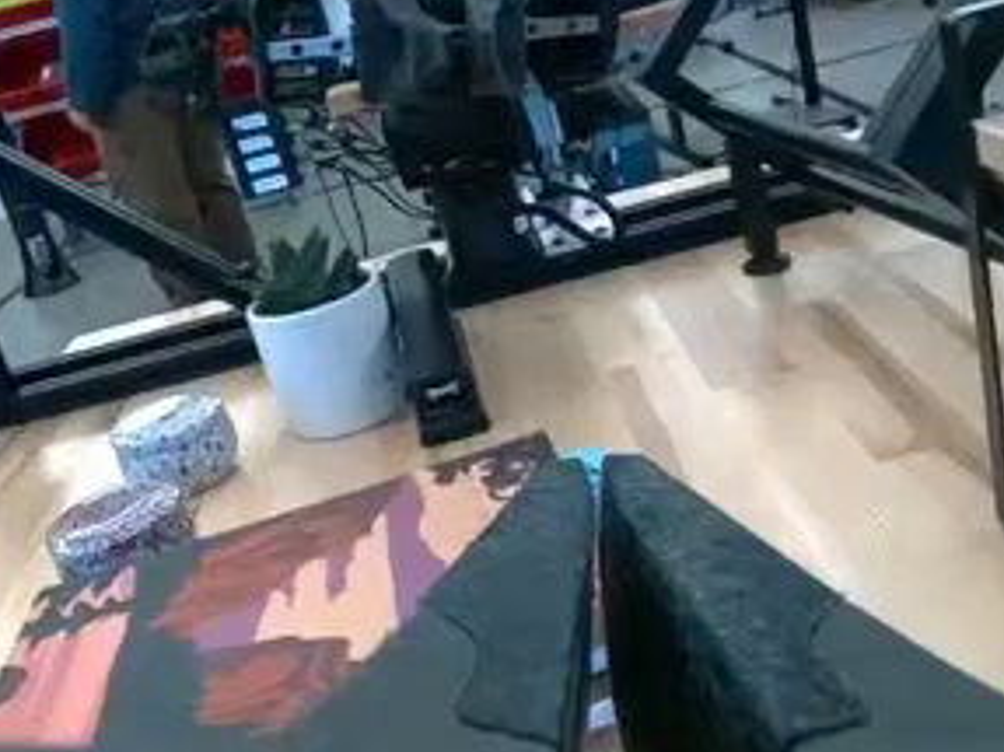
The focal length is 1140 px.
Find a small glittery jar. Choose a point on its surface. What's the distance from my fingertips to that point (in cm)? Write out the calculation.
Where the fingertips would meet: pixel (604, 514), depth ≈ 10.9 cm
Small glittery jar: pixel (124, 526), depth ≈ 48.2 cm
Ahead = object depth - fingertip depth = 48.2 - 10.9 = 37.3 cm
Right of the fingertips ≈ -16.8 cm
Down from the fingertips ≈ 6.9 cm
Total distance = sqrt(ahead^2 + right^2 + down^2) = sqrt(37.3^2 + (-16.8)^2 + 6.9^2) = 41.5 cm
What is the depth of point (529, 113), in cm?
74.9
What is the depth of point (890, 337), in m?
0.556
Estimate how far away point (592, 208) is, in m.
0.788
